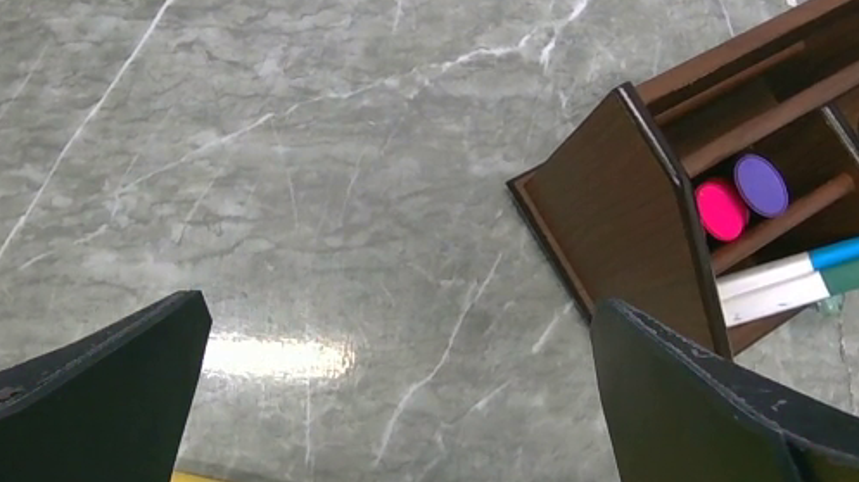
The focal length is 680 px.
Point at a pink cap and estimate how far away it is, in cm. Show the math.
Position in the image: (725, 213)
Edge pixels: (707, 180), (735, 238)
Size in pixels = √((735 − 707)² + (238 − 180)²) = 64 px
Real size ≈ 2.6 cm
Distance from the camera = focal length × real size / size in pixels = 680 × 2.6 / 64 = 27.6 cm
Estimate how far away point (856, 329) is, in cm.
40.7
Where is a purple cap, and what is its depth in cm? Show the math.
Position in the image: (759, 182)
Edge pixels: (743, 158), (779, 212)
Size in pixels = √((779 − 743)² + (212 − 158)²) = 65 px
Real size ≈ 2.5 cm
Distance from the camera = focal length × real size / size in pixels = 680 × 2.5 / 65 = 26.2 cm
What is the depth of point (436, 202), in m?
0.38
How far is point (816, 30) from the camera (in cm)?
32.6
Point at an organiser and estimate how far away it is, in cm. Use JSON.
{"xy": [647, 164], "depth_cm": 26.4}
